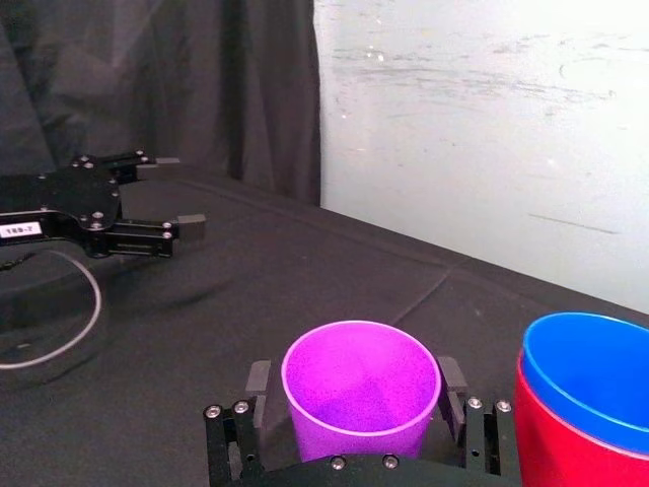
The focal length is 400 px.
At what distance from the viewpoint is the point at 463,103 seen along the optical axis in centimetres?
65.6

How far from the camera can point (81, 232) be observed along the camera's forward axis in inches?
9.99

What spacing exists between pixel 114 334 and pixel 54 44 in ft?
1.695

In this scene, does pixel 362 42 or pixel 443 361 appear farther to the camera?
pixel 362 42

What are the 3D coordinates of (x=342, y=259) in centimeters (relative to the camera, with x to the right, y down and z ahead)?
(1.4, 1.0, 41.9)

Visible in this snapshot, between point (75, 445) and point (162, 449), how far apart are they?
0.050 metres

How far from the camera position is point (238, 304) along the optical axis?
34.5cm

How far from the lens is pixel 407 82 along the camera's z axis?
2.327 feet

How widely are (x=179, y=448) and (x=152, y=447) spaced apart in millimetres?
15

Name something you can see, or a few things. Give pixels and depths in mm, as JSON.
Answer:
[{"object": "blue cup", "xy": [588, 370], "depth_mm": 182}, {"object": "purple cup", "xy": [359, 392], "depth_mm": 202}]

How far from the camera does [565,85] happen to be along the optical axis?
0.555 meters

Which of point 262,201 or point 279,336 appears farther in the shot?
point 262,201

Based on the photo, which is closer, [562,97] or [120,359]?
[120,359]

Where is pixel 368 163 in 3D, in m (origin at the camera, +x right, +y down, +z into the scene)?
(0.083, -0.178, 0.826)

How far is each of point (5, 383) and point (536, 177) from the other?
67.8 centimetres

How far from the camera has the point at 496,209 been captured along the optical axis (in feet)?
2.232

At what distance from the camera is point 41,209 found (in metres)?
0.248

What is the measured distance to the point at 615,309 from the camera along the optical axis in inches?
13.18
